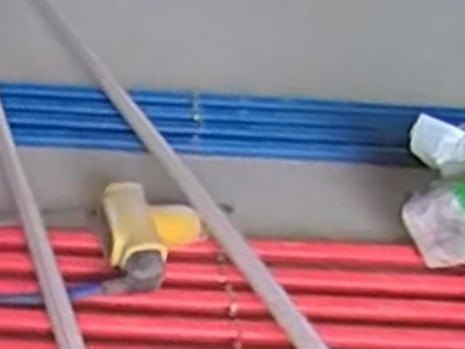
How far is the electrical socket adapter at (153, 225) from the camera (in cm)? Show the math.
Opposite edges: (105, 225), (202, 225)
Real size ≈ 9.2 cm
Size in pixels = 202 − 105 = 97 px
Focal length ≈ 1010 px
Distance = focal length × real size ÷ size in pixels = 1010 × 9.2 ÷ 97 = 95.8 cm
